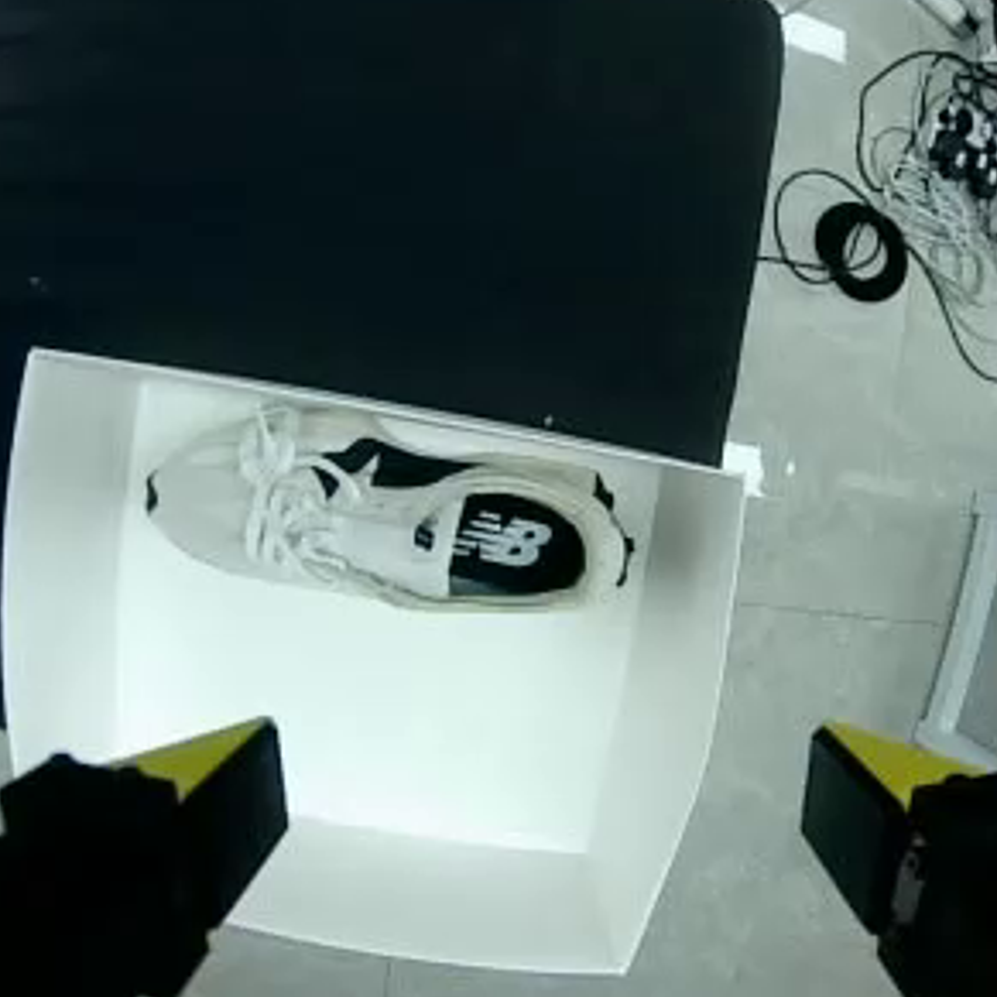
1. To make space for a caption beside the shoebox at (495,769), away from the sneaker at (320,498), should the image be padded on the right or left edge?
right
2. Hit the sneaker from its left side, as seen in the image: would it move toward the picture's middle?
yes
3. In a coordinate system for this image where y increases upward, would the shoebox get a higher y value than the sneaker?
no
